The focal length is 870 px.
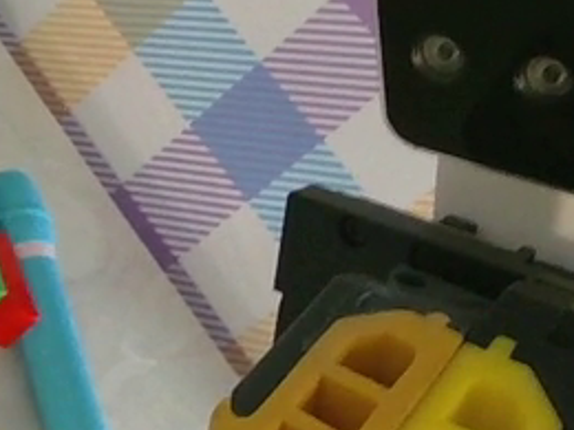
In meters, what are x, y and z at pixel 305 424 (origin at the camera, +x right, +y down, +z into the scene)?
(0.003, 0.031, 0.131)

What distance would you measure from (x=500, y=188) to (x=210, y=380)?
0.534 metres

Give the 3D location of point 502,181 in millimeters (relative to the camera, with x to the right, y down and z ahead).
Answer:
(42, -7, 174)

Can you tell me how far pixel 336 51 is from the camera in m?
0.733

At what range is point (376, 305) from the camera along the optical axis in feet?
0.497

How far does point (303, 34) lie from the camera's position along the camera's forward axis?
0.740m

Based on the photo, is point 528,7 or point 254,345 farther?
point 254,345

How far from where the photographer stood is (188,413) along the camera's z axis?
631 millimetres

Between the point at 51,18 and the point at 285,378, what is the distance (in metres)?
0.739

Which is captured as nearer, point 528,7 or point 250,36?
point 528,7

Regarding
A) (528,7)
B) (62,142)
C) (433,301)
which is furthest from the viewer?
(62,142)

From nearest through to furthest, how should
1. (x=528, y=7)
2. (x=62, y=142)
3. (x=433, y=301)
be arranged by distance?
(x=528, y=7), (x=433, y=301), (x=62, y=142)

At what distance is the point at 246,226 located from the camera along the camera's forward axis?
2.544 feet

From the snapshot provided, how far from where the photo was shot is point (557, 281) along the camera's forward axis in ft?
0.533

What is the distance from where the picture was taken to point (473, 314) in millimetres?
152

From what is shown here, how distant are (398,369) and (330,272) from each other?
4.0cm

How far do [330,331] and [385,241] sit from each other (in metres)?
0.033

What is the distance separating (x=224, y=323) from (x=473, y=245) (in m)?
0.637

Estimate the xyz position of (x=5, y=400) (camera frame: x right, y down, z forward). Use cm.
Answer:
(-16.0, 10.5, 48.7)

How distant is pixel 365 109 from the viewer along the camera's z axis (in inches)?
28.84

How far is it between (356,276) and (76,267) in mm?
501

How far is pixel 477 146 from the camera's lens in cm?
15.7
